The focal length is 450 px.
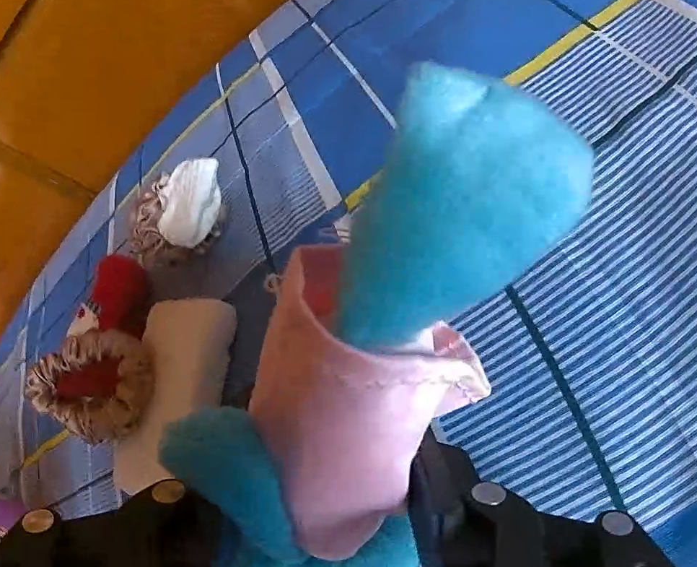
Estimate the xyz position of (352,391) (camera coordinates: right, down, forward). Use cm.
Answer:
(0.1, 1.8, 7.3)

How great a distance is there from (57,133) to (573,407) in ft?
1.42

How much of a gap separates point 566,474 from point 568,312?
0.148 feet

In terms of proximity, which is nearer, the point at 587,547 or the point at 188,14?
the point at 587,547

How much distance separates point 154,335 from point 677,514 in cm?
21.4

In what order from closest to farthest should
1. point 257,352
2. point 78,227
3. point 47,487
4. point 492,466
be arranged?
point 492,466 → point 257,352 → point 47,487 → point 78,227

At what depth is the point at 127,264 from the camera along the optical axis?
237 mm

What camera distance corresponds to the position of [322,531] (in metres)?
0.09

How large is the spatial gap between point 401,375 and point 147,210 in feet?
0.57

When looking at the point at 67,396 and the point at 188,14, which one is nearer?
the point at 67,396

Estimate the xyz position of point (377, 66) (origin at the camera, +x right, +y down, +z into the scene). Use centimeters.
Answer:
(1.5, -10.7, 20.0)

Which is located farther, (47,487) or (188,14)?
(188,14)

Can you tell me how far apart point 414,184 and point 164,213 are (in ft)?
0.54

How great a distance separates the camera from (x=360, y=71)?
0.21 m

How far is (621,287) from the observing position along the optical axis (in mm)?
108

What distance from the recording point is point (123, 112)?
13.46 inches

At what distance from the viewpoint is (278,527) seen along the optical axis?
0.08 m

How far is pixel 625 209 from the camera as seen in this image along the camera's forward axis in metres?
0.11

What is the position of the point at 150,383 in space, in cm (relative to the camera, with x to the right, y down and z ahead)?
(-8.9, 4.5, 18.2)

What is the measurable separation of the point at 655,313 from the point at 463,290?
0.07 m

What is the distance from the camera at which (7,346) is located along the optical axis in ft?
1.35

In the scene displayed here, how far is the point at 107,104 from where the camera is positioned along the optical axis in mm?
330

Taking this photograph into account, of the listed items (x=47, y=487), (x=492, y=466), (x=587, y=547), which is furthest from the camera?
(x=47, y=487)
